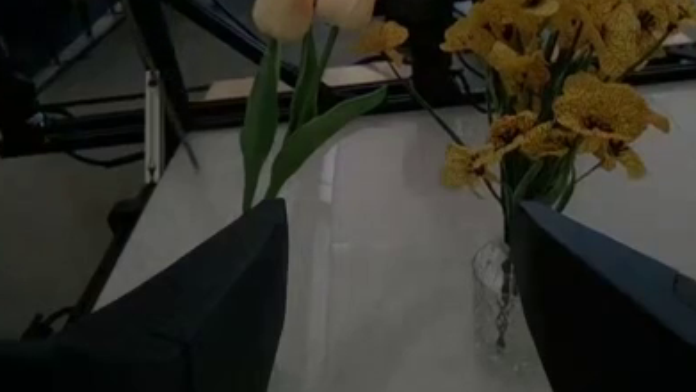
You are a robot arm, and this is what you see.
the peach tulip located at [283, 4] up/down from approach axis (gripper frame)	Up: 0.6 cm
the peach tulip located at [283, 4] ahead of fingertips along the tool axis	21.6 cm
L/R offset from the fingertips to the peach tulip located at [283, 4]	Left: 4.7 cm
